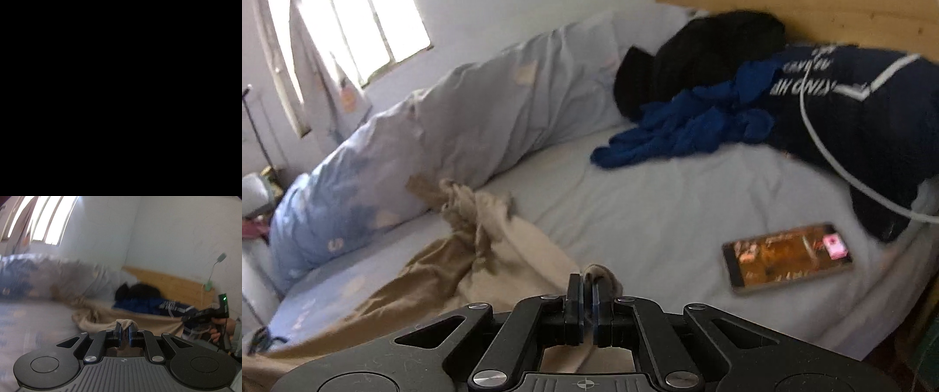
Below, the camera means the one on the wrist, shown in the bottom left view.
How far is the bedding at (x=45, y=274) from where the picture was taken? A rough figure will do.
~58 centimeters
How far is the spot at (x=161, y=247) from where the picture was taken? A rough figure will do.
~128 centimeters
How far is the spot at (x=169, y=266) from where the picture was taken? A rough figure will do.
~120 centimeters
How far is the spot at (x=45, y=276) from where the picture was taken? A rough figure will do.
~58 centimeters
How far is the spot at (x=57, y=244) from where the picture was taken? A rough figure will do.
~108 centimeters
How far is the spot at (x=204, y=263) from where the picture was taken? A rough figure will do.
~89 centimeters
